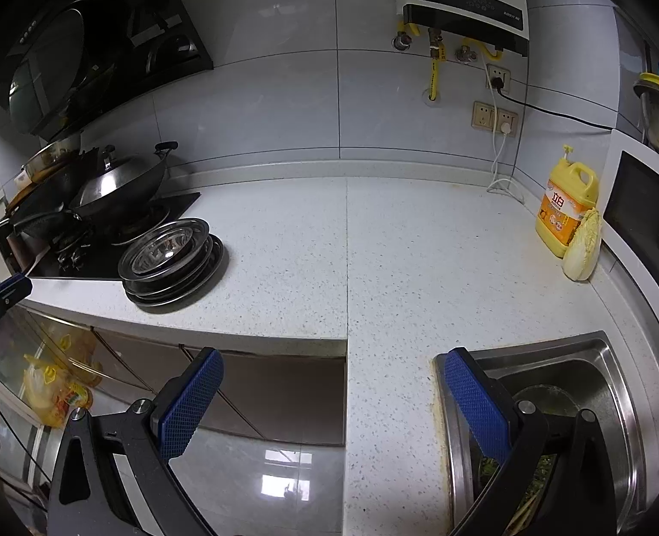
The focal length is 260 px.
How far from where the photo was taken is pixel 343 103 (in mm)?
629

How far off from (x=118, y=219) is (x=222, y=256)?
36.4 centimetres

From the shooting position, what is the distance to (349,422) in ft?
0.786

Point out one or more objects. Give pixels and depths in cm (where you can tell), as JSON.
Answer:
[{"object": "steel bowl", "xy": [162, 247], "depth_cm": 41.8}, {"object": "steel sink", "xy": [597, 390]}, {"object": "cabbage", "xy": [582, 245]}, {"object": "yellow detergent bottle", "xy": [565, 208]}]

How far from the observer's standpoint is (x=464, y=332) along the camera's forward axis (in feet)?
1.045

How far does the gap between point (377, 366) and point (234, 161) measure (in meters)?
0.733

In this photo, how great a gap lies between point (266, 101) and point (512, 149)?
78.6 centimetres

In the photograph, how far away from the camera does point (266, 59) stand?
0.541 metres

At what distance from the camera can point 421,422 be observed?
23.2cm

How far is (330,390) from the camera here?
17.75 inches

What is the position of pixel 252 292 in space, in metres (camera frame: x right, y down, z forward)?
(-0.118, 0.038, 0.393)

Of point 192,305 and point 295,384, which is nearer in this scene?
point 192,305

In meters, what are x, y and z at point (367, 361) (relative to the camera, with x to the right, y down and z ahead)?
(0.045, 0.111, 0.297)

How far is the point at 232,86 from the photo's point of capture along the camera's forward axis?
588 mm

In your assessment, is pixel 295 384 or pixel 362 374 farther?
pixel 295 384

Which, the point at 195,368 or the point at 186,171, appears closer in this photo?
the point at 195,368

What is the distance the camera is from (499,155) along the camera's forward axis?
664 mm

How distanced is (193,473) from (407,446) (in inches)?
41.28
